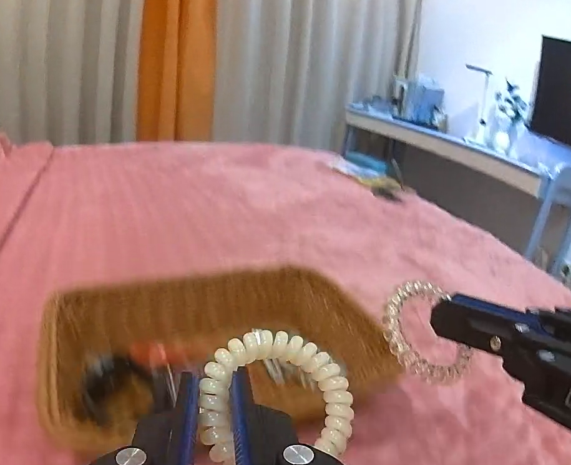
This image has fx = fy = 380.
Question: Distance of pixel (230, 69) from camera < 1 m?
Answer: no

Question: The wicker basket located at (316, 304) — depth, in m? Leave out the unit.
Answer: 0.4

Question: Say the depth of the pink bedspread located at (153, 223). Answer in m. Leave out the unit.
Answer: 0.6

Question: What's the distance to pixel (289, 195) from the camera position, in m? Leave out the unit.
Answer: 0.9

